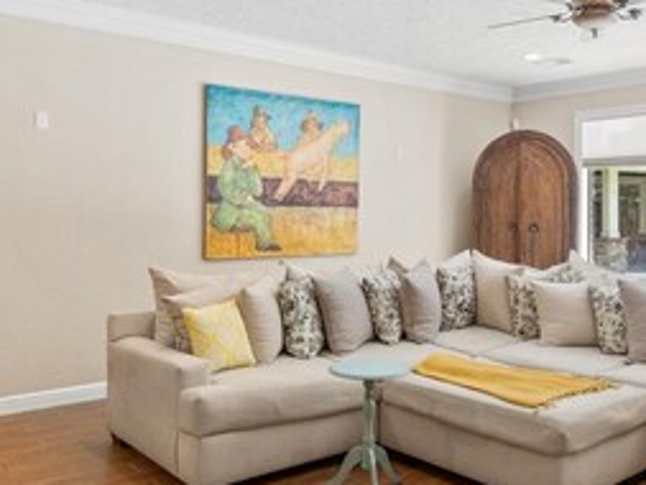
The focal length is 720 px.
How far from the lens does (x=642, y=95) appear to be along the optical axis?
6.25 metres

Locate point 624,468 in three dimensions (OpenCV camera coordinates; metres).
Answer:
(1.38, 1.03, 3.19)

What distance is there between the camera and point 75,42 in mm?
4905

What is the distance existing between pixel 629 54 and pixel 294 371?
3.96 m

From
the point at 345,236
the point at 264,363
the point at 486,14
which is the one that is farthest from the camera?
the point at 345,236

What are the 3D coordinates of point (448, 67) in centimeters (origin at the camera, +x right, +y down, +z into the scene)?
(116, -160, 646)

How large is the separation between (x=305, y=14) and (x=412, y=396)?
8.91 ft

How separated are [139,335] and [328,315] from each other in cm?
103

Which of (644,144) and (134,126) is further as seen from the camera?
(644,144)

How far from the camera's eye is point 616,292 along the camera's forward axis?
4.08m

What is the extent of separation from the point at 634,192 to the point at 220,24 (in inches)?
159

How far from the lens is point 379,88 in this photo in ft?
21.1

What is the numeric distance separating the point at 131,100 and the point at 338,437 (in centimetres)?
280

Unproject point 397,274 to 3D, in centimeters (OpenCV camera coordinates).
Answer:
(49, 20, 462)

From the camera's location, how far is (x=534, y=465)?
9.72 ft

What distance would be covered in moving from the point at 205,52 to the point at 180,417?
3.02 m

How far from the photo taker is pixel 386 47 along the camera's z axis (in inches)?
226

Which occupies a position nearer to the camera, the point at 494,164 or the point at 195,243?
the point at 195,243

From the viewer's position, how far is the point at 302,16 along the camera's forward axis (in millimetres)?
4942

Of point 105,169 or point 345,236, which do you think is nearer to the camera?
point 105,169

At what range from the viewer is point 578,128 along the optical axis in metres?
6.81

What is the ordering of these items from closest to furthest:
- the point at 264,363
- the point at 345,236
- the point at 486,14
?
the point at 264,363 → the point at 486,14 → the point at 345,236

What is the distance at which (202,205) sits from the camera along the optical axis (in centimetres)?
546
